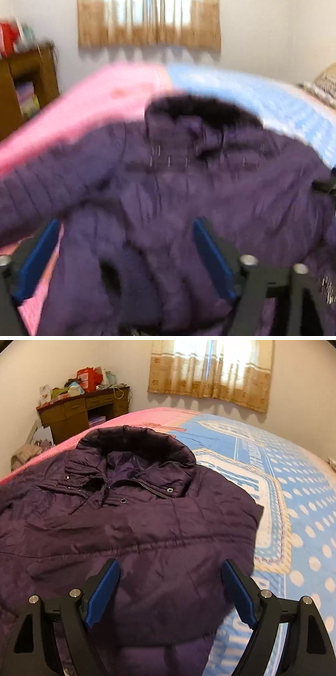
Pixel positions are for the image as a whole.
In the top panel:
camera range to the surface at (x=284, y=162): 33.9 cm
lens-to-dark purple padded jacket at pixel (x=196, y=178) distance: 29.7 cm
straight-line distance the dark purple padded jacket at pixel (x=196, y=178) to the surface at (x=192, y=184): 1.4 cm
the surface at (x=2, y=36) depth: 104.7 cm
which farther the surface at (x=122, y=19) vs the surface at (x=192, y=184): the surface at (x=122, y=19)
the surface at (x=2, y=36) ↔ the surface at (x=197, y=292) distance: 211.7 cm
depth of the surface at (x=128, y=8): 144.1 cm
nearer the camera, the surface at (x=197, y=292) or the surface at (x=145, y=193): the surface at (x=197, y=292)
